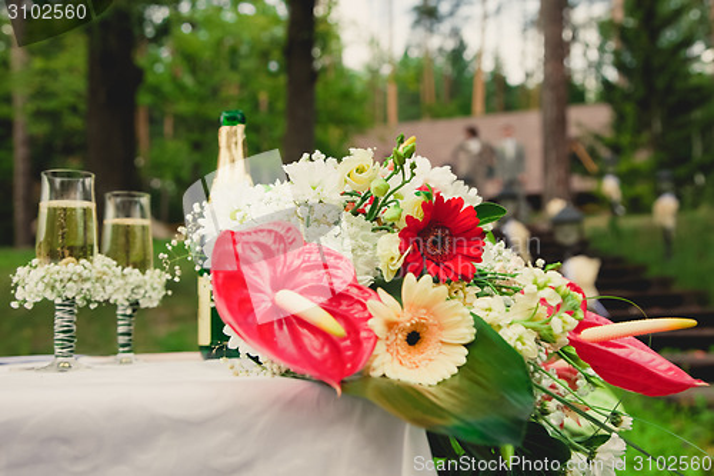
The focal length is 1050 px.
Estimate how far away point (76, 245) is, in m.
1.167
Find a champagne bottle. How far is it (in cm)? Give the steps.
Pixel: (222, 179)
Endpoints: (207, 356), (236, 110)
Span in pixels = √((236 − 207)² + (356 − 110)²) = 248 px
Physical span ≈ 31.2 cm
Distance = focal length × physical span / span in pixels = 1050 × 31.2 / 248 = 132.1 cm
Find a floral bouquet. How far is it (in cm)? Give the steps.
Pixel: (424, 313)
Endpoints: (197, 206), (630, 420)
Span in pixels = √((630 − 197)² + (420 − 206)²) = 483 px
Physical span ≈ 46.6 cm
Distance = focal length × physical span / span in pixels = 1050 × 46.6 / 483 = 101.3 cm
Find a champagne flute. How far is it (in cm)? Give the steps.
Pixel: (66, 246)
Endpoints: (63, 370), (67, 170)
Span in pixels = √((67 − 63)² + (370 − 170)²) = 200 px
Physical span ≈ 22.3 cm
Distance = focal length × physical span / span in pixels = 1050 × 22.3 / 200 = 117.1 cm
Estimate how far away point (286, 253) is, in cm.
102.1
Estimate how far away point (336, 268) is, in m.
1.008
